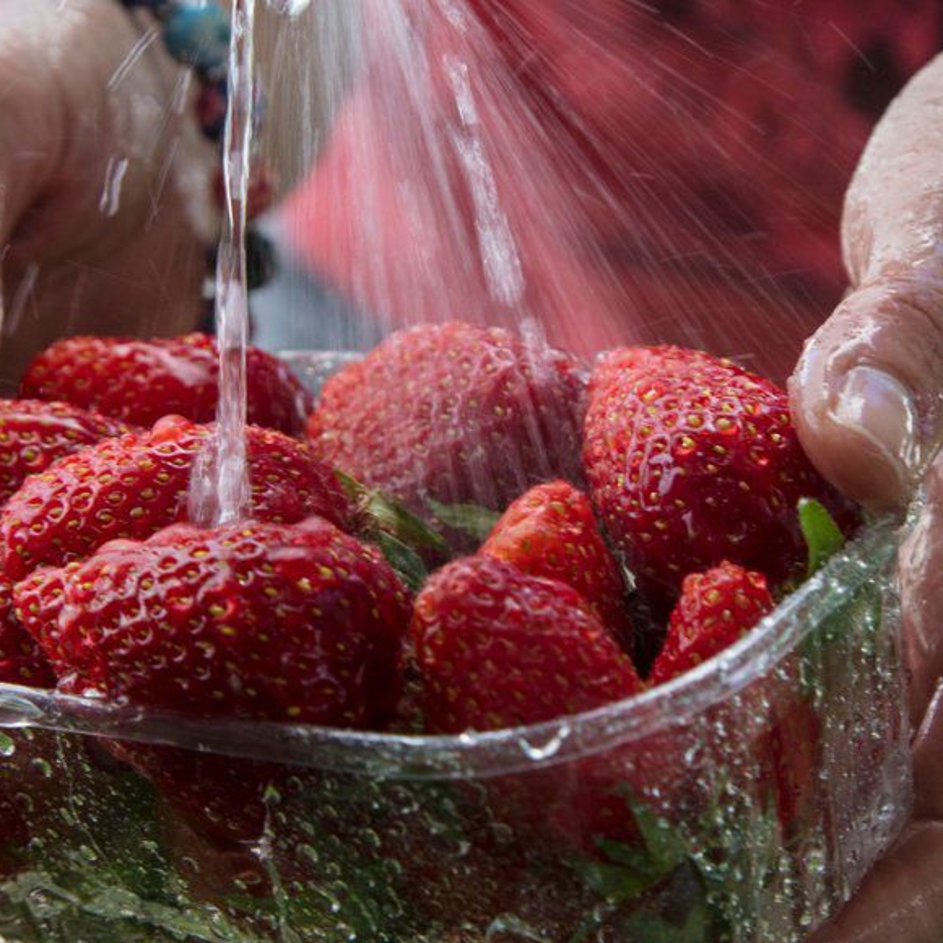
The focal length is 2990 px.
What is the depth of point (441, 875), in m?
0.411
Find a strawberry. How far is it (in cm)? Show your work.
Location: (230, 621)
Edges: (18, 608), (399, 633)
Apparent size = sqrt((399 - 18)**2 + (633 - 608)**2) = 382 px
True size ~ 5.3 cm
Distance from the camera = focal length * true size / apparent size = 2990 * 5.3 / 382 = 41.5 cm
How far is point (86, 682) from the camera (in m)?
0.423
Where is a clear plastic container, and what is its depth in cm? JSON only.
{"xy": [425, 828], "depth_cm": 40.7}
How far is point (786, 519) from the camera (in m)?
0.441
